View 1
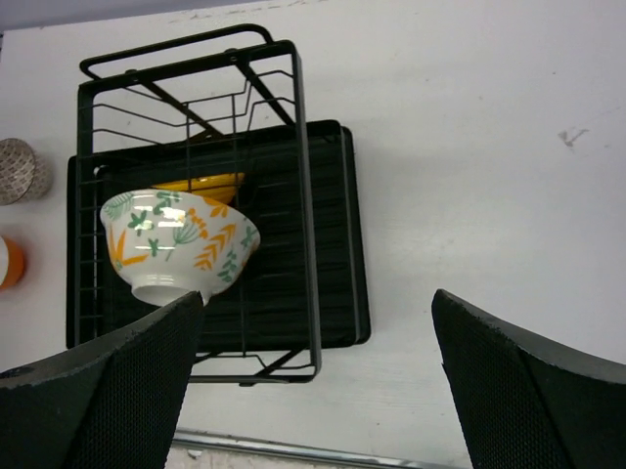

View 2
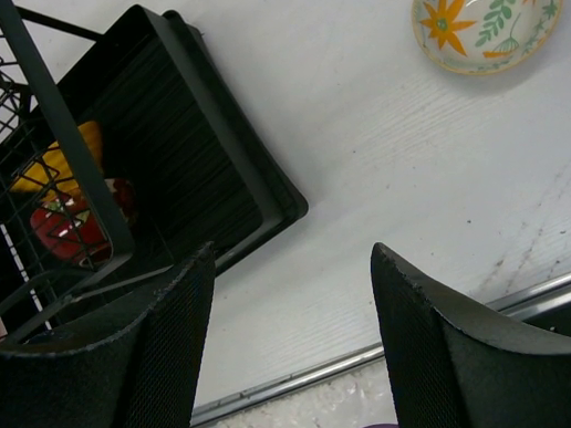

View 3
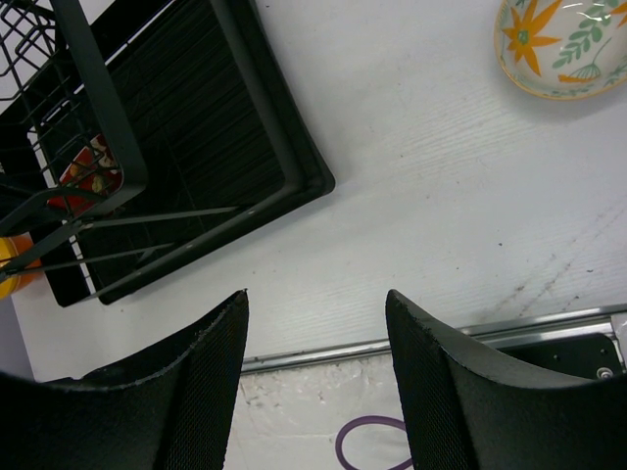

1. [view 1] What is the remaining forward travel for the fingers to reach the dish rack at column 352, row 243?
About 248 mm.
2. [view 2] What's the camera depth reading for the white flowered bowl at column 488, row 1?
About 410 mm.
